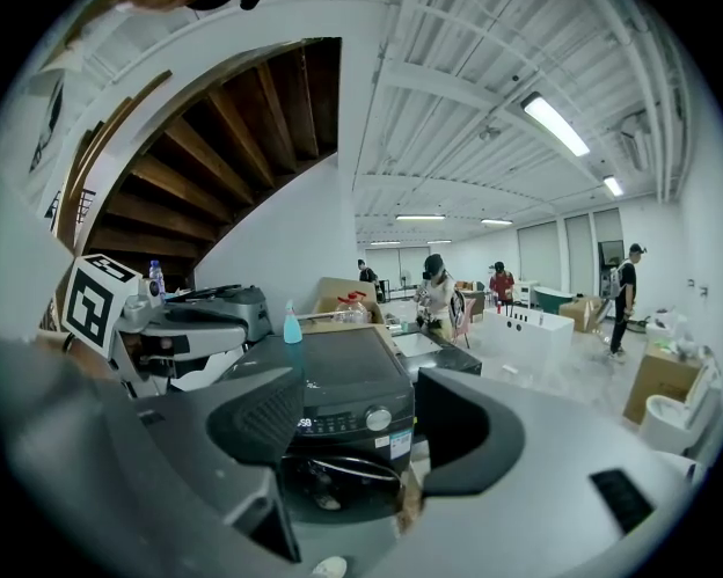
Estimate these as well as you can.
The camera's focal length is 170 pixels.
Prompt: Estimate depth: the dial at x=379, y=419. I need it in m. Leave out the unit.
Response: 0.37

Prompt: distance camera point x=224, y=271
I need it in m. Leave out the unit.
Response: 1.56

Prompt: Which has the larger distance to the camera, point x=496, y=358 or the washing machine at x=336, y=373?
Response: point x=496, y=358

